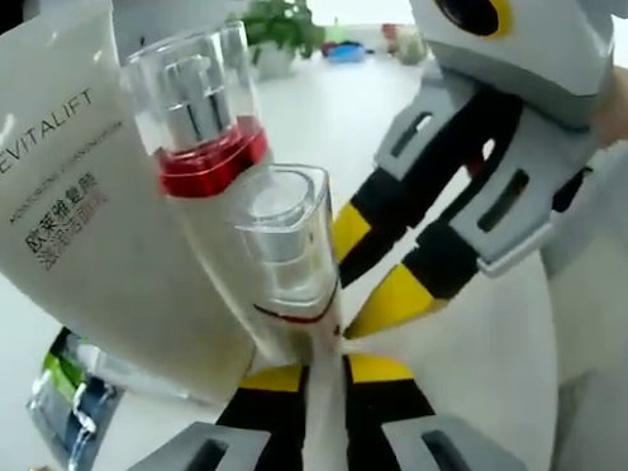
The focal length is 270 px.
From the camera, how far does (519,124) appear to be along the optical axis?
71mm

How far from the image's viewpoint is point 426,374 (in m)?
0.137

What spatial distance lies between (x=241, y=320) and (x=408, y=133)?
0.360ft

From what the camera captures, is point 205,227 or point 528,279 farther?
point 528,279

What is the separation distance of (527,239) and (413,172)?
56mm

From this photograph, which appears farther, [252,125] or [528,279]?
[528,279]

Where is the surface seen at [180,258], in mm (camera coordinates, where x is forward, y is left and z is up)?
(76, 41, -7)

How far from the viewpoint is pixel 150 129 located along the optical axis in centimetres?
6.4

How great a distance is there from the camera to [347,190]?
0.273 meters

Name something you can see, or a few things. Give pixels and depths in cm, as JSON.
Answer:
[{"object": "potted green plant", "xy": [274, 20], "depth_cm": 60.7}, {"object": "small pump bottle", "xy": [285, 261], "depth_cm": 6.7}]

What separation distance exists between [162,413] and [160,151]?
163mm

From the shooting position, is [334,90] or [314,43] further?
[314,43]

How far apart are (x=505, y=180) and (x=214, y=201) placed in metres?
0.098

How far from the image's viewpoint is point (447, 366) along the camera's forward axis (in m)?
0.137

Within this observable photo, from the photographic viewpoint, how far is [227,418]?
2.49 inches

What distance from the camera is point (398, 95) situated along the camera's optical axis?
52.1 cm

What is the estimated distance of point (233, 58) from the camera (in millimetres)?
72

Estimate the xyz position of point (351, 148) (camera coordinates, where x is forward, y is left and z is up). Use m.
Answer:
(0.340, -0.049, 0.114)
